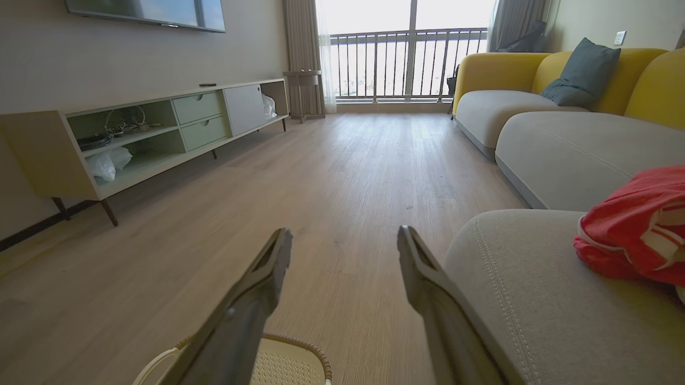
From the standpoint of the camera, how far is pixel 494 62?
2.308 metres

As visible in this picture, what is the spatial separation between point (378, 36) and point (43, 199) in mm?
3462

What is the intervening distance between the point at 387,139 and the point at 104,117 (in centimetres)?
186.6

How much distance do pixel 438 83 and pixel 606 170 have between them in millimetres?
3107

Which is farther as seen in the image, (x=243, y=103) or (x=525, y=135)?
(x=243, y=103)

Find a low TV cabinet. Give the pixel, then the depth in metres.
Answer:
(134, 139), 1.221 metres

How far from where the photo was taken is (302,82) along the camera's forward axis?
10.485ft

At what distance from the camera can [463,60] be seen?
2.482 metres

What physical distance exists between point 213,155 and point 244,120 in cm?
36.7

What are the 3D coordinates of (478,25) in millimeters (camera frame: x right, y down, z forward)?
(1599, -1930, 3022)

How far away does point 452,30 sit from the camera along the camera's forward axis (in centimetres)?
310.0

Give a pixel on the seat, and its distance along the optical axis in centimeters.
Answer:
(534, 289), 30.4 centimeters

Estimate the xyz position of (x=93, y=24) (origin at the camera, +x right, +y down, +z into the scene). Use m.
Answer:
(-1.267, -0.860, 1.287)

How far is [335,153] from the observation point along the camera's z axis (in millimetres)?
2030

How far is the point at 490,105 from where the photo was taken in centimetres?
166.3

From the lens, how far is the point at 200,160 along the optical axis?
200.2 cm

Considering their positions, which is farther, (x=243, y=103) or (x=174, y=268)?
(x=243, y=103)

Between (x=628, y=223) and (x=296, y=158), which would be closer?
(x=628, y=223)

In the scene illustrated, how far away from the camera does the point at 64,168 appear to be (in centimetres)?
103.0
